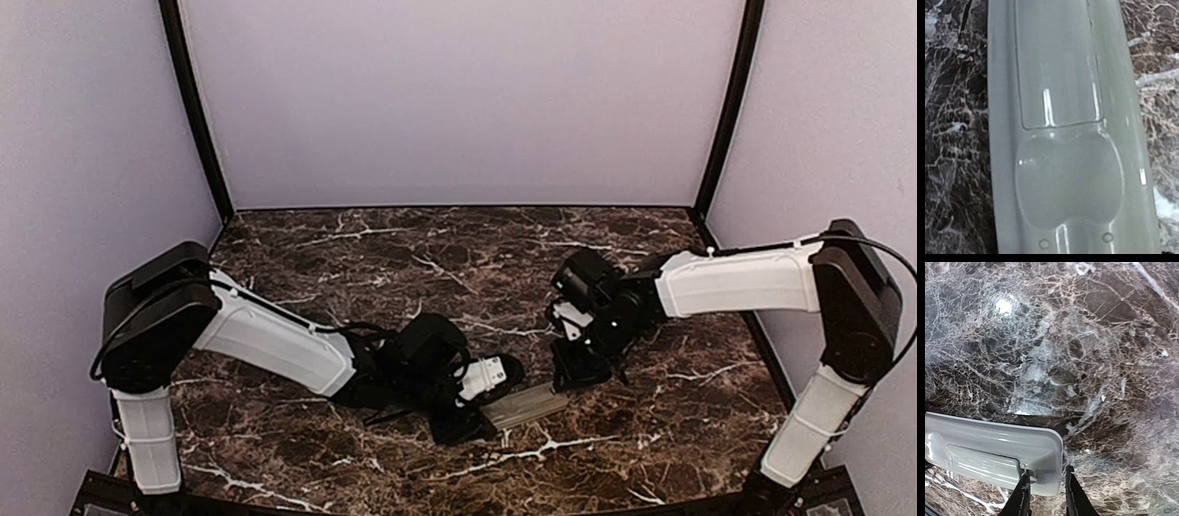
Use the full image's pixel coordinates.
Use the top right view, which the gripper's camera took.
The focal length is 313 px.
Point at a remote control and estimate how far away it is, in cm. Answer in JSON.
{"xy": [1065, 132], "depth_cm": 8.8}
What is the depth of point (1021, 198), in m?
0.08
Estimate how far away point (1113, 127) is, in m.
0.09
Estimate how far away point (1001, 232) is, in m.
0.08
